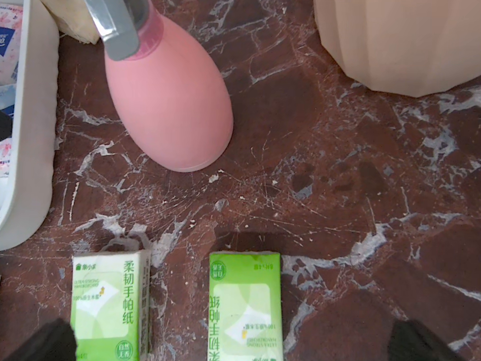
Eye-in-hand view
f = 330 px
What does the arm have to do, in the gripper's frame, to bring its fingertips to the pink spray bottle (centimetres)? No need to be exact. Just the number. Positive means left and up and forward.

(+4, +3, +12)

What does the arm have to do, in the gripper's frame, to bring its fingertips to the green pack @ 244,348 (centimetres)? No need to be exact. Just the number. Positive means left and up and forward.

(-1, -13, +8)

